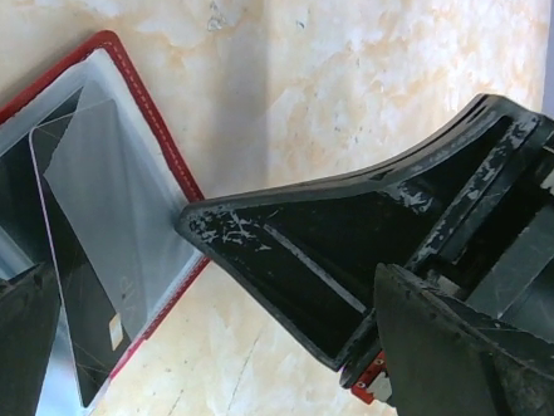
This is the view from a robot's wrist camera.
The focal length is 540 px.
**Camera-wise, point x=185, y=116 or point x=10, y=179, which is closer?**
Point x=10, y=179.

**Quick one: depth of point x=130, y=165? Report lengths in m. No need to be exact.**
0.20 metres.

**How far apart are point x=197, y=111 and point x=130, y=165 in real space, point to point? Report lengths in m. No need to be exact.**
0.04 metres.

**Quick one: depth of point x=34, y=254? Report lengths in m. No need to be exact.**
0.17 metres.

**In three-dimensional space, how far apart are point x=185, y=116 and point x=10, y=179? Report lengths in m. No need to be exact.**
0.08 metres.

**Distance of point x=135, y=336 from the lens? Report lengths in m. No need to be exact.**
0.21 metres.

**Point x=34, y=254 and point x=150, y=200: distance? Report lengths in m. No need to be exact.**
0.05 metres.

